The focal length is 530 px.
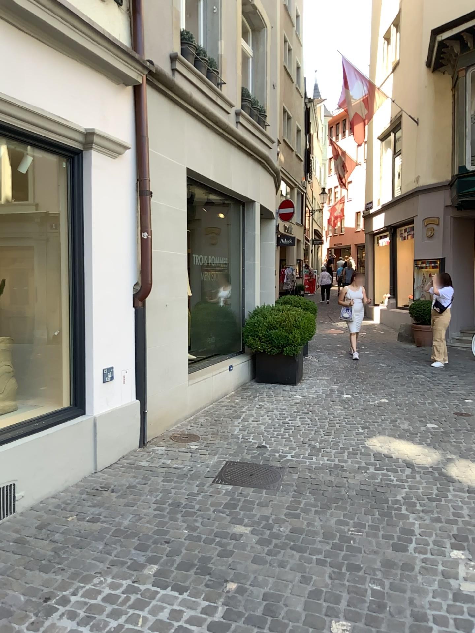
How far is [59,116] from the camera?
3.62 metres

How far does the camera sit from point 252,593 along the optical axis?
261 cm

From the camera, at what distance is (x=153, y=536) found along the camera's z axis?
313 cm

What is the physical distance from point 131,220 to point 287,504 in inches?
106

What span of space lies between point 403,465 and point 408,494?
60 centimetres

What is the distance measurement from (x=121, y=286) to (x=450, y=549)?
3115mm

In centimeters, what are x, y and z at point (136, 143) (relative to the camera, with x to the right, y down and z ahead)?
(-89, -150, 460)

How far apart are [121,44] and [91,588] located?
150 inches

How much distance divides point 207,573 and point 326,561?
0.67 meters

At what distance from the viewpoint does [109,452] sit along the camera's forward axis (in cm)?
432

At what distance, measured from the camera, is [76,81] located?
12.6 feet

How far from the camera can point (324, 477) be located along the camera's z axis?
4.12 m

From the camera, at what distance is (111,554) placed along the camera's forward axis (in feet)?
9.63

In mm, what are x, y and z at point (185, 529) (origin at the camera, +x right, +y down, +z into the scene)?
(-325, 1317, 3230)

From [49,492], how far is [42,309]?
5.37ft

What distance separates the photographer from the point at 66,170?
13.5ft

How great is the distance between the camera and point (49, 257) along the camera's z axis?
4.59 m

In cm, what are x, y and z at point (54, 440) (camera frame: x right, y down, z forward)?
(-129, 88, 370)
